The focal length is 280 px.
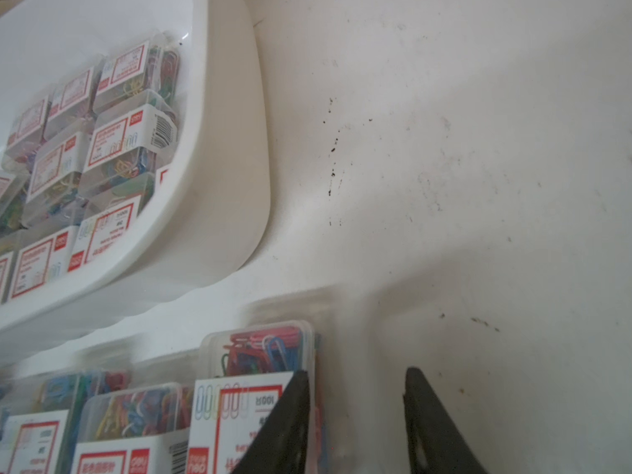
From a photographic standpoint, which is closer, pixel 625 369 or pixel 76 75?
pixel 625 369

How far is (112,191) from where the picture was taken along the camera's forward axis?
0.20 metres

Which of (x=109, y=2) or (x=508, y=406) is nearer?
(x=508, y=406)

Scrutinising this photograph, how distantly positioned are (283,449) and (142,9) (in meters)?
0.31

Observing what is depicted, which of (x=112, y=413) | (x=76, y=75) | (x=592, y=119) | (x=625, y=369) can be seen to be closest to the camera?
(x=625, y=369)

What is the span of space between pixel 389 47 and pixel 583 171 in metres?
0.13

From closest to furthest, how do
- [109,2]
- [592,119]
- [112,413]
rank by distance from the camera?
[592,119] → [112,413] → [109,2]

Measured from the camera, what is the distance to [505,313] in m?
0.10

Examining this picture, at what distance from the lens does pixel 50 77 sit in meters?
0.29

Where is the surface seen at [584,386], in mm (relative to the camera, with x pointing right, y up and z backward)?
(93, -49, -87)

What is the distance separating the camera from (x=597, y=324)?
9.0 centimetres

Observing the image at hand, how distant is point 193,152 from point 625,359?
0.16m

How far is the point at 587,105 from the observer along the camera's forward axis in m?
0.11

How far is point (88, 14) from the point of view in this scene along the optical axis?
0.25 m

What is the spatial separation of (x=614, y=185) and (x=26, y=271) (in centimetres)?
32.2

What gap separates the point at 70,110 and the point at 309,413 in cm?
30.5

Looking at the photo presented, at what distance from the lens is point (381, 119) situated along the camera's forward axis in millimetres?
156

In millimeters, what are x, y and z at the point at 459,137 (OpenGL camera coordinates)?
(73, 47, -133)

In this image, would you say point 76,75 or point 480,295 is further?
point 76,75

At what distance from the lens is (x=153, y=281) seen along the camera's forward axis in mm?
135

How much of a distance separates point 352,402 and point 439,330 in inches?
1.83

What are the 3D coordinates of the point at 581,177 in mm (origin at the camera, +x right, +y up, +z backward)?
(113, 24, -104)

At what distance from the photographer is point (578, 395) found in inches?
3.45
